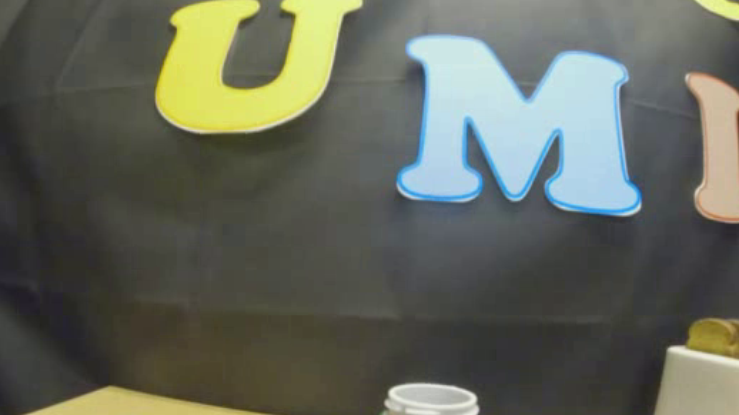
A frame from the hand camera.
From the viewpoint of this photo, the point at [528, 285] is 614 millimetres away.
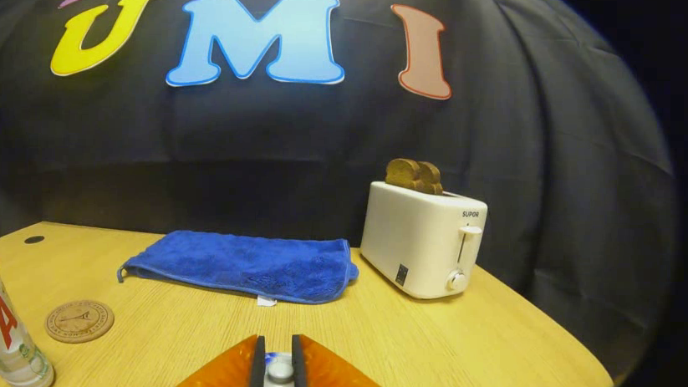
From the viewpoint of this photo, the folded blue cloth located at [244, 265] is 340 millimetres away.
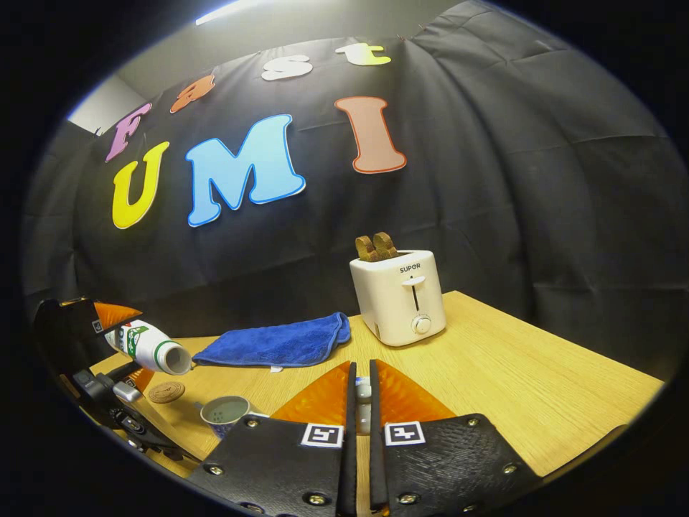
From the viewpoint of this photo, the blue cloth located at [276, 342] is 410 millimetres away.
